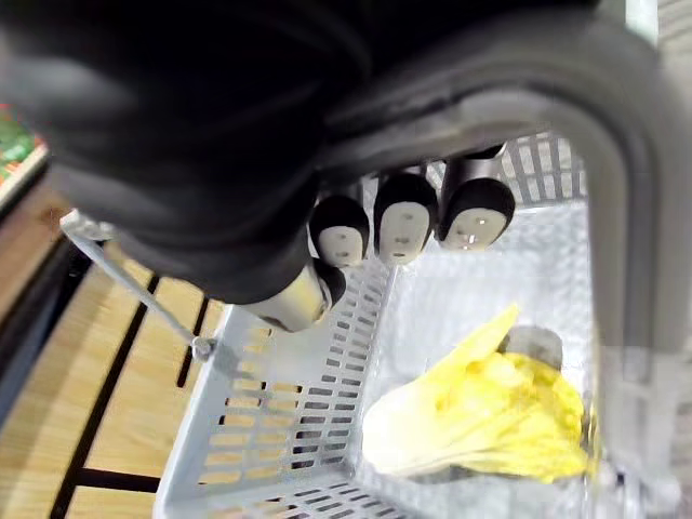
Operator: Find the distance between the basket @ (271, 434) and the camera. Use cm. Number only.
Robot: 26.6
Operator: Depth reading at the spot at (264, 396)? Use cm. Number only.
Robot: 26.2
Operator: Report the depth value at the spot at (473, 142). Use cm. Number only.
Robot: 6.2
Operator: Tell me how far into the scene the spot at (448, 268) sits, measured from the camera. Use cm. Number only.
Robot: 33.7
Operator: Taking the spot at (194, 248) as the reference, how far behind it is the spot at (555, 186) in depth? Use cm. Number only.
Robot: 21.9
